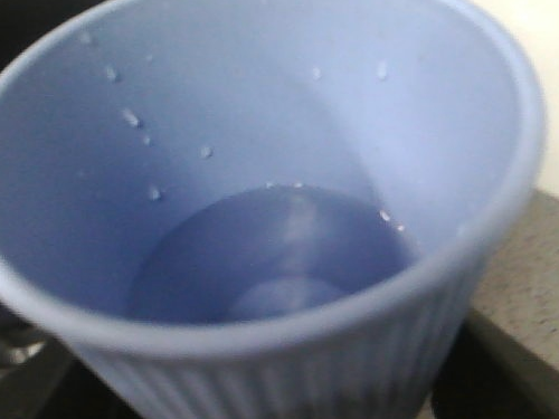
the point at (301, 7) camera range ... 9.9 cm
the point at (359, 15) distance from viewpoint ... 9.4 cm
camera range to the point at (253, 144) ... 12.3 cm
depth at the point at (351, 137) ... 11.4 cm
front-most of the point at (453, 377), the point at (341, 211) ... The point at (453, 377)
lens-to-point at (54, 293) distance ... 8.8 cm
